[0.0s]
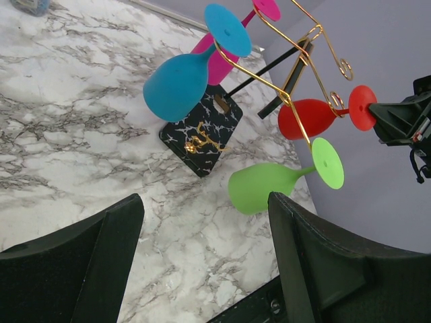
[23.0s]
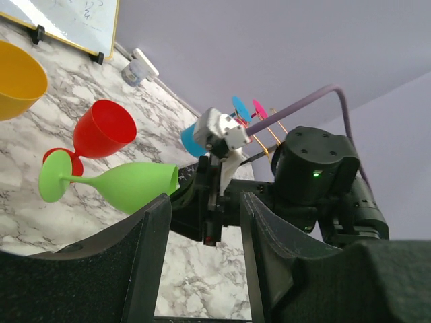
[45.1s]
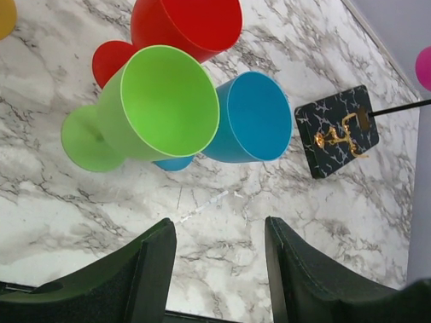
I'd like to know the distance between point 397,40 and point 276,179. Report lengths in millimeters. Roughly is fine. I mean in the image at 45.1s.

about 602 mm

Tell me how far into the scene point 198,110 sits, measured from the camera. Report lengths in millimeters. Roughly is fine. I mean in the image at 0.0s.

about 622 mm

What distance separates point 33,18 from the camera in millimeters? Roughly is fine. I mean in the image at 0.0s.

about 449 mm

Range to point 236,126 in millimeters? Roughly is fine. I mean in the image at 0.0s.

about 732 mm

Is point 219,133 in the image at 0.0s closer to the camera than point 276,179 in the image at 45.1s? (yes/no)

no

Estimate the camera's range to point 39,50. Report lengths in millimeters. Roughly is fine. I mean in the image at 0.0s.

about 439 mm

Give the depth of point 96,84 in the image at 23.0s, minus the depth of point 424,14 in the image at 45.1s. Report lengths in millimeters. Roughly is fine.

-111 mm

